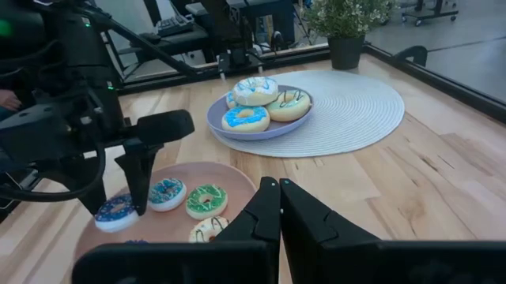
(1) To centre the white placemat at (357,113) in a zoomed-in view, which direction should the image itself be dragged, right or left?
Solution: Left
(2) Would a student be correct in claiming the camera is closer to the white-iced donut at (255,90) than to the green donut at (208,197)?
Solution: No
